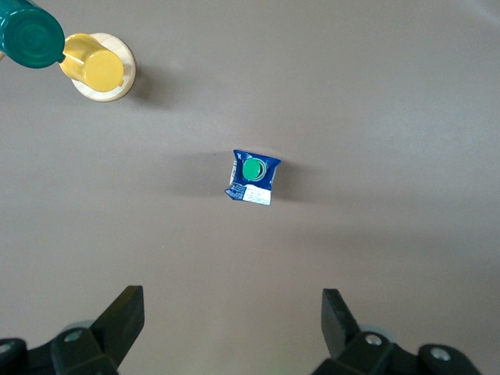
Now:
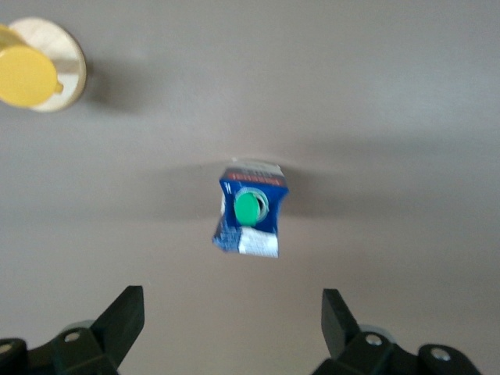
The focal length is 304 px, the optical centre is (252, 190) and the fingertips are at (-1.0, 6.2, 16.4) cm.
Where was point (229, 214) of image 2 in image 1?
[238, 173]
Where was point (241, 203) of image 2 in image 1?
[247, 165]
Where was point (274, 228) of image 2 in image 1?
[269, 186]
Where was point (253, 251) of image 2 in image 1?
[253, 199]
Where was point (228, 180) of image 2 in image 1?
[239, 151]
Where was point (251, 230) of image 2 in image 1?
[253, 187]
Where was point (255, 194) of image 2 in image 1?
[257, 160]
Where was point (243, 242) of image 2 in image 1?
[246, 194]
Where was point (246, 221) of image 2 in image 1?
[250, 177]
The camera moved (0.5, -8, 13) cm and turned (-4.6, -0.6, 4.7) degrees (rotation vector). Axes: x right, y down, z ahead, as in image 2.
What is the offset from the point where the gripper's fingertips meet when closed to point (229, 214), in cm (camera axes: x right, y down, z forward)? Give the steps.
Same point in image 1: (238, 173)
Lens distortion: small
With the camera's turn undone = (238, 173) rotated by (4.6, 0.6, -4.7) degrees = (239, 149)
Shift in y = 149 - 214 = -65 px
Pixels from centre = 149 - 190 = -41 px
Depth = (focal length × move down - pixels from centre × move ahead) / shift = (304 × (-8) - (-41) × 13) / (-65) = (-2432 - (-533)) / (-65) = -1899 / (-65) = 29.2 cm
Right of the camera = (x - centre x) × depth / focal length = (229 - 252) × 29.2 / 304 = -2.2 cm
Down from the camera = (y - centre y) × depth / focal length = (214 - 190) × 29.2 / 304 = 2.3 cm
From the fingertips = (right, down, depth) - fingertips = (-2.2, 2.3, 29.2) - (-1.0, 6.2, 16.4) = (-1.2, -3.9, 12.8) cm
Would closing now pinch that exact spot? no
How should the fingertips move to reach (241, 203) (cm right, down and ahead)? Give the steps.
Same point in image 1: (247, 165)
Lens distortion: small
With the camera's turn undone = (247, 165) rotated by (4.6, 0.6, -4.7) degrees = (247, 141)
Shift in y = 141 - 203 = -62 px
Pixels from centre = 141 - 190 = -49 px
Depth = (focal length × move down - pixels from centre × move ahead) / shift = (304 × (-8) - (-49) × 13) / (-62) = (-2432 - (-637)) / (-62) = -1795 / (-62) = 29.0 cm
Right of the camera = (x - centre x) × depth / focal length = (241 - 252) × 29.0 / 304 = -1.0 cm
Down from the camera = (y - centre y) × depth / focal length = (203 - 190) × 29.0 / 304 = 1.2 cm
From the fingertips = (right, down, depth) - fingertips = (-1.0, 1.2, 29.0) - (-1.0, 6.2, 16.4) = (0.0, -5.0, 12.6) cm
Would closing now pinch that exact spot? no
